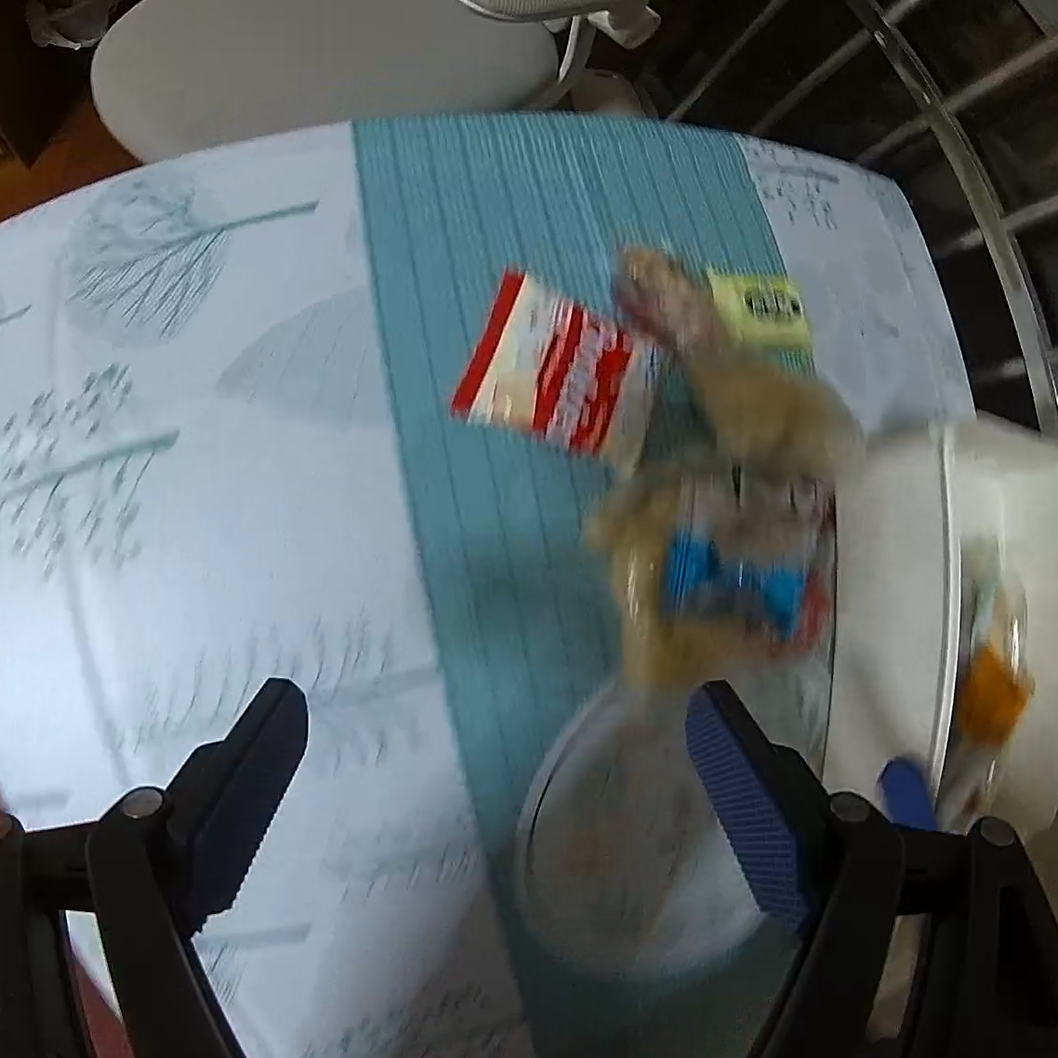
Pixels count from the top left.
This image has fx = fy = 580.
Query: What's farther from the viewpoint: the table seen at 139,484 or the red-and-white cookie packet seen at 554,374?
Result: The red-and-white cookie packet is further away.
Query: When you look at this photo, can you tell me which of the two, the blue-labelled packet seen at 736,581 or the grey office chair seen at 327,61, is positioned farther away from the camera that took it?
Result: It would be the grey office chair.
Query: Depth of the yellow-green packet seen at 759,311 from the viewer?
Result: 0.256 m.
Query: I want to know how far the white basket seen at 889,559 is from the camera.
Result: 0.246 m.
